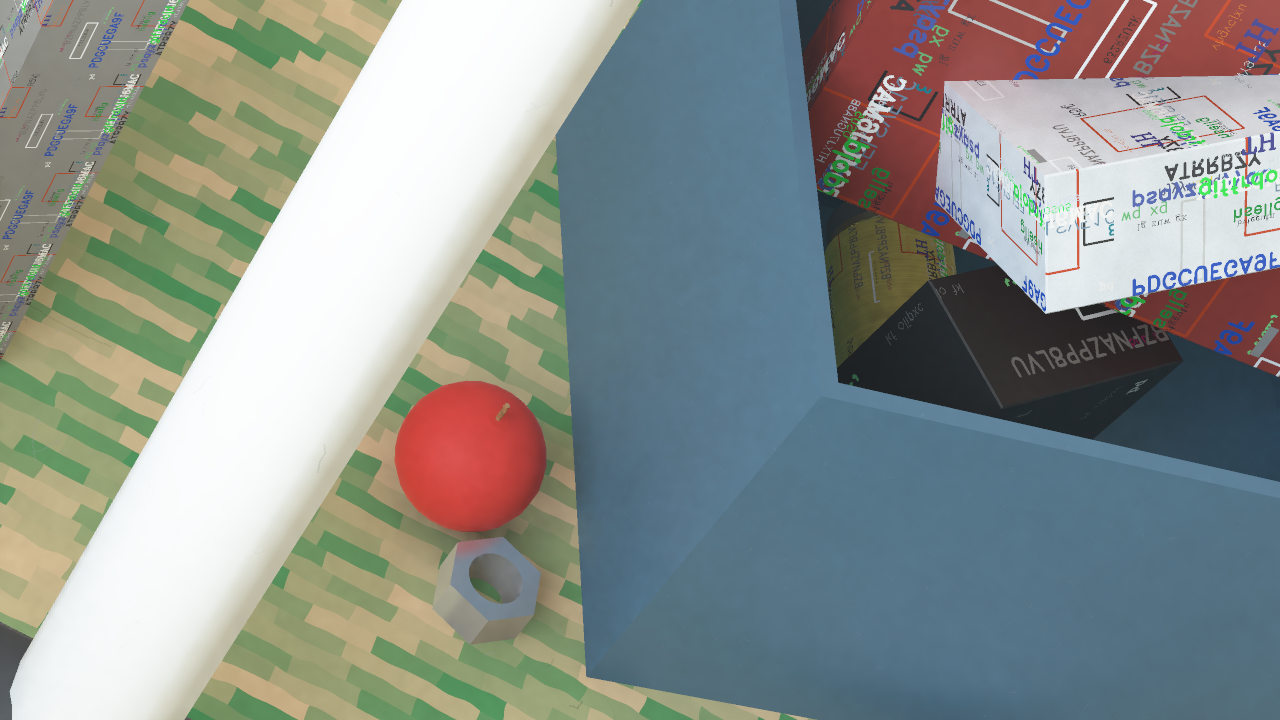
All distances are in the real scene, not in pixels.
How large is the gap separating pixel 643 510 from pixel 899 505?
126 millimetres

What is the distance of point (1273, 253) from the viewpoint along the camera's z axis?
1446mm

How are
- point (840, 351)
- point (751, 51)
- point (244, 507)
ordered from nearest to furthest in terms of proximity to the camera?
1. point (244, 507)
2. point (751, 51)
3. point (840, 351)

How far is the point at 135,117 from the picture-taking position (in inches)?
62.58

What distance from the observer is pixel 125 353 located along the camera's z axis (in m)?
1.513

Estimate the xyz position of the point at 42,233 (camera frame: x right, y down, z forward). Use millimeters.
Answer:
(-234, -50, 1404)

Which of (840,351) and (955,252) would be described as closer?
(840,351)

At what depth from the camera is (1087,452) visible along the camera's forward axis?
1.406 m

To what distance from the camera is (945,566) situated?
1.466 metres

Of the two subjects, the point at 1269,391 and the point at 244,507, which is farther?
the point at 1269,391

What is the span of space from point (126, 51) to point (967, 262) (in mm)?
570

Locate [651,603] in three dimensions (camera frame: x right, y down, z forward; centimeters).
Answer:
(0.5, 10.0, 147.6)

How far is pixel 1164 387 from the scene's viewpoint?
5.814 feet

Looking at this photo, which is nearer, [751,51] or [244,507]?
[244,507]

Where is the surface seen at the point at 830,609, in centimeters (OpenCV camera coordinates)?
(7.9, 10.4, 148.8)

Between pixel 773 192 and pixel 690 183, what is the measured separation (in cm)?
9.0

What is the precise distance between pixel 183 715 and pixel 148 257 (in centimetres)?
40.4

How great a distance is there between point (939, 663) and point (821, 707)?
0.059 m

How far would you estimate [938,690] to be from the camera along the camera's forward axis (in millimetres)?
1547

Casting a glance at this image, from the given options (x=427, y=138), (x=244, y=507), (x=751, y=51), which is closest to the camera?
(x=427, y=138)

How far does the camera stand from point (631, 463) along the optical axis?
4.998 ft

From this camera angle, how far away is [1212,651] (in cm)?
153.4

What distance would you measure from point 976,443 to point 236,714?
31.6 cm
